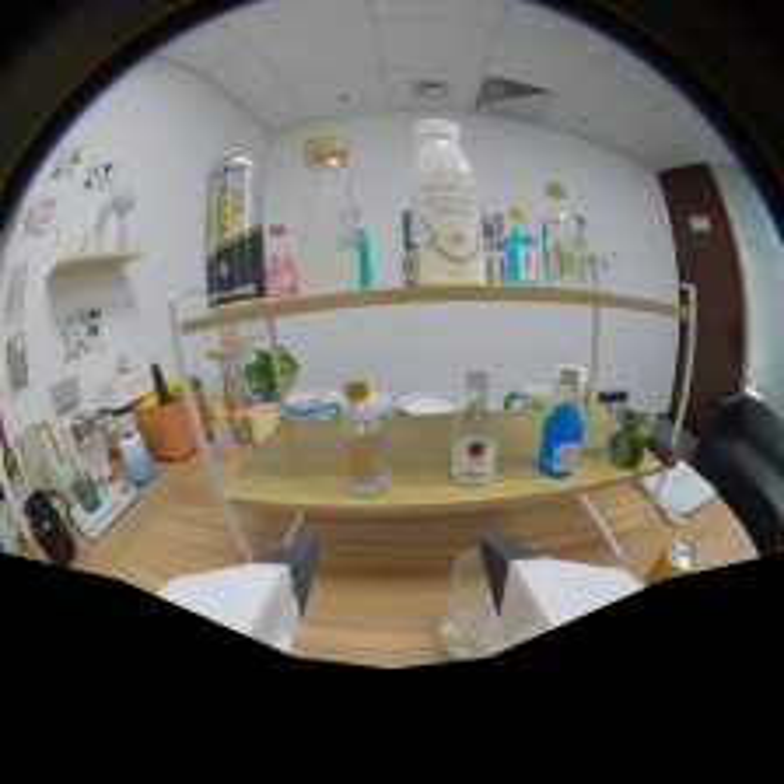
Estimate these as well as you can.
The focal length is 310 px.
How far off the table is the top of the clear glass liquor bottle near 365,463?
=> 9.8 inches
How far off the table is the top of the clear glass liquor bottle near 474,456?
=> 10.0 inches
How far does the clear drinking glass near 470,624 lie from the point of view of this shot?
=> 6.9 inches
